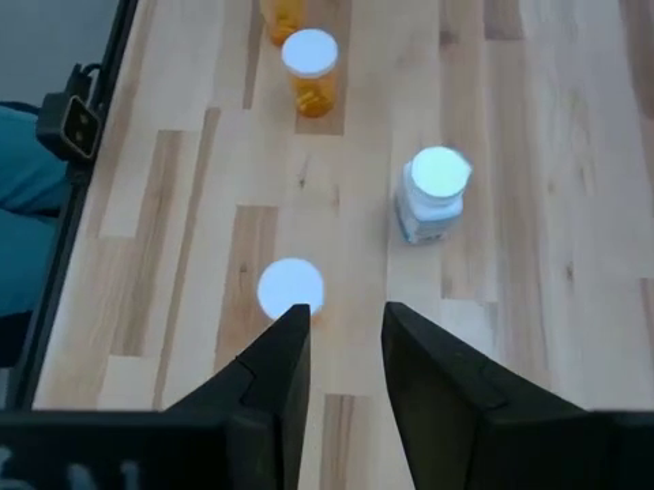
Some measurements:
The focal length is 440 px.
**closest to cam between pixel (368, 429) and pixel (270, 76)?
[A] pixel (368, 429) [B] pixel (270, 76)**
A

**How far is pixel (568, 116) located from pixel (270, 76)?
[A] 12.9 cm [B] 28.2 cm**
B

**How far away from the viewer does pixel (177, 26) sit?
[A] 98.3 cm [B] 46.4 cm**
B

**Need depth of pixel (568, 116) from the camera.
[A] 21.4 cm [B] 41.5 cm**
B

